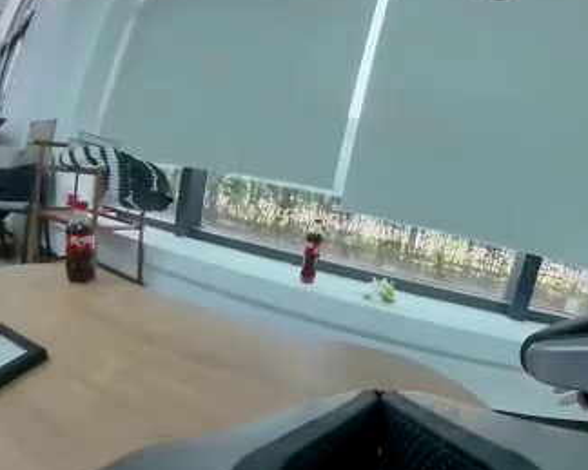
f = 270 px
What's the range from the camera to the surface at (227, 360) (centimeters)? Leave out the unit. 37.9
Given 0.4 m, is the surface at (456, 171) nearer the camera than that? no
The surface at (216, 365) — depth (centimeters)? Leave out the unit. 36.2
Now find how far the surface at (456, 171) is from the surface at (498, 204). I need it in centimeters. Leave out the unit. 21.4
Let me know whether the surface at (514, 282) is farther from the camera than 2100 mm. no
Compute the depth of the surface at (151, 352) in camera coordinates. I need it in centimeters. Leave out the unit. 36.8
